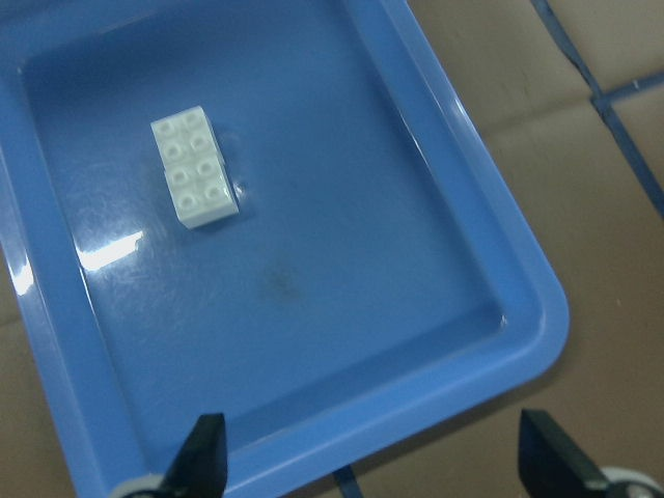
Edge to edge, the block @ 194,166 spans 3.4cm.
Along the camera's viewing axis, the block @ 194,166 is 28.0cm out.
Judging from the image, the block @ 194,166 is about 6.7cm long.
